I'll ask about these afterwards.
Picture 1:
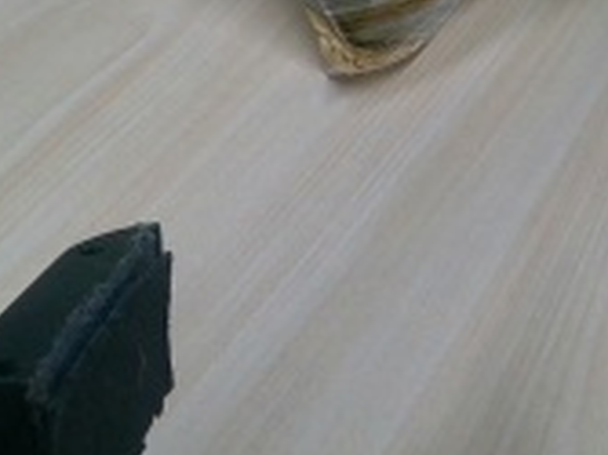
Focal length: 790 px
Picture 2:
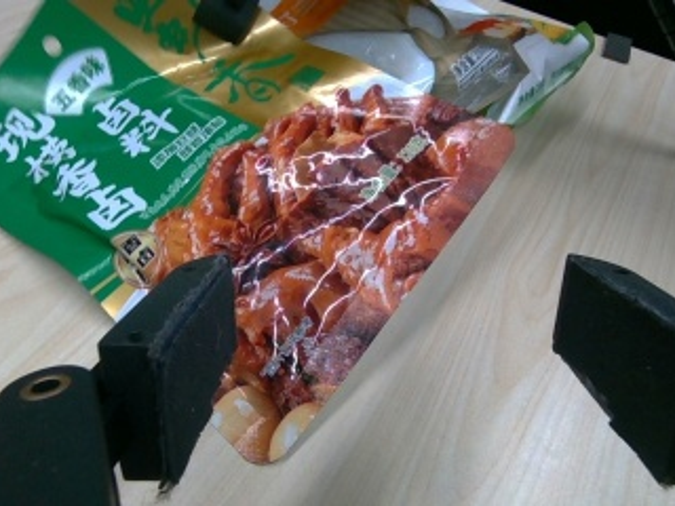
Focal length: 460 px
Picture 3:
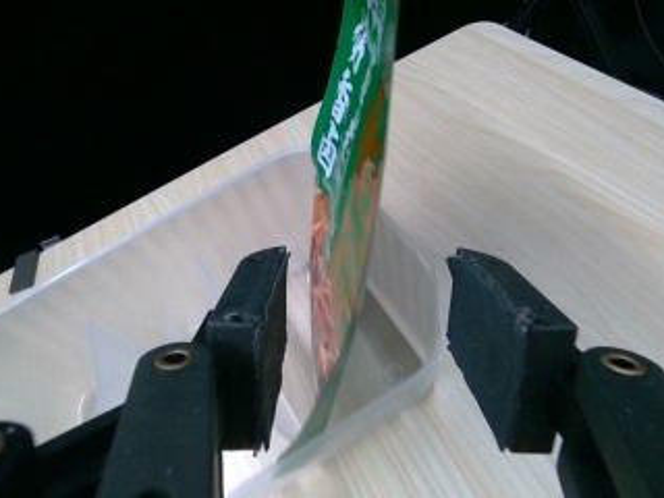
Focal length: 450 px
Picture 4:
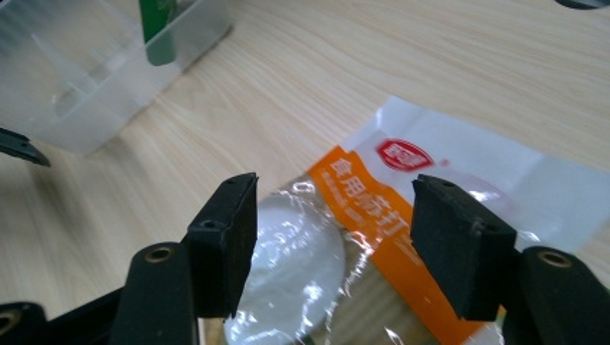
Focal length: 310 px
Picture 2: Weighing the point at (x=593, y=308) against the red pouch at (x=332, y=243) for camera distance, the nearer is the point at (x=593, y=308).
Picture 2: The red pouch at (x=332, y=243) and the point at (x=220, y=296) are 0.09 m apart.
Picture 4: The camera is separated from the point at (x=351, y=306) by 0.15 m.
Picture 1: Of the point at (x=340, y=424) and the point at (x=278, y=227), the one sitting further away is the point at (x=278, y=227).
